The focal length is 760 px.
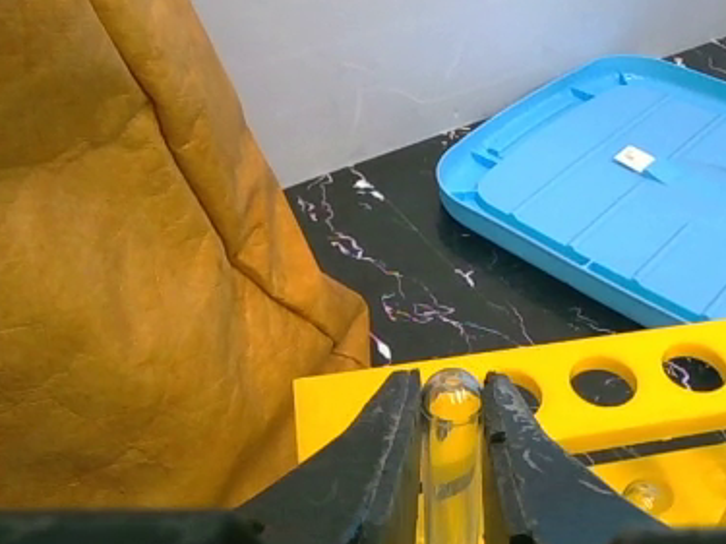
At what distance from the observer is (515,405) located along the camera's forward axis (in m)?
0.121

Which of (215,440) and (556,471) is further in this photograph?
(215,440)

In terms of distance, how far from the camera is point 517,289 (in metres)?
0.402

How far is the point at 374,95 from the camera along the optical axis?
483mm

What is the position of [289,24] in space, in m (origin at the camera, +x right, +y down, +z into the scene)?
(-0.039, -0.137, 0.429)

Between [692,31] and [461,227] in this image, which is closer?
[461,227]

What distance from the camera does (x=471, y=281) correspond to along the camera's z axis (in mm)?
410

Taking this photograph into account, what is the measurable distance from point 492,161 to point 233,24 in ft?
0.577

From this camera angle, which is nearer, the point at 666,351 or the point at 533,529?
the point at 533,529

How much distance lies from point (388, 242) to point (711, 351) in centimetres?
22.8

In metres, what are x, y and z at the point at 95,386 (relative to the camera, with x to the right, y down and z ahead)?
(-0.072, 0.031, 0.214)

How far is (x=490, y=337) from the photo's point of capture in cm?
37.7

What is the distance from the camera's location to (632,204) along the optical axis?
0.437 meters

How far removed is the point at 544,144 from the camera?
49.2cm

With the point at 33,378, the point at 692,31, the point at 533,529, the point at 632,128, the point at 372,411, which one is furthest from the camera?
the point at 692,31

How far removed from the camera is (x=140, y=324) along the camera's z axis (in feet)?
0.733

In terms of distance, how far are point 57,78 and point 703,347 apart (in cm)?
20.5

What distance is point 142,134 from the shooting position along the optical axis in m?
0.216

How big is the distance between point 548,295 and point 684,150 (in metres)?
0.164

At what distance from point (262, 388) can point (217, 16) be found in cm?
22.2

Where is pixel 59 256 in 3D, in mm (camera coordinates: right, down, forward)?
(-76, -4, 200)

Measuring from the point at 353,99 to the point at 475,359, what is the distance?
0.271m

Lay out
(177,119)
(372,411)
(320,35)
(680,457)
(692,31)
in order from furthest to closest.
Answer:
(692,31)
(320,35)
(680,457)
(177,119)
(372,411)
